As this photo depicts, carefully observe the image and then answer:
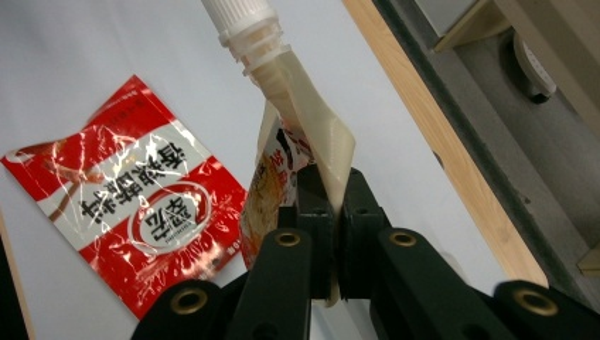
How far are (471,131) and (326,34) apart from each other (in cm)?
116.5

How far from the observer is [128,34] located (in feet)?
1.24

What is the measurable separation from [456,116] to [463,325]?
152.7 cm

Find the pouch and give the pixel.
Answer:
(304, 135)

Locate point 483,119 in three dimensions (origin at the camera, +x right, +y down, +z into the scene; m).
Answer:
(0.858, -0.232, 1.427)

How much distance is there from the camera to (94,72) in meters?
0.35

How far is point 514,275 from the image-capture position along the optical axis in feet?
1.47

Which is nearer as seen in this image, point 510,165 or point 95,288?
point 95,288

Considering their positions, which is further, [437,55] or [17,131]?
[437,55]

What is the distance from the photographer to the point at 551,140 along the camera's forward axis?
4.982 feet

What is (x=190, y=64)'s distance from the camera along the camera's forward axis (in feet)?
1.27

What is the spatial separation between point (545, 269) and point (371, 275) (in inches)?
60.86

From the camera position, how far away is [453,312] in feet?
0.16

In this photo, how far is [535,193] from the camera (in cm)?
135.7

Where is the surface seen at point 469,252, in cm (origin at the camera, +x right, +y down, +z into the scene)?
(23.0, 11.3, 41.5)

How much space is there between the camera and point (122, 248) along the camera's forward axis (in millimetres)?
285

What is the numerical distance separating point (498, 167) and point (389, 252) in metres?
1.54
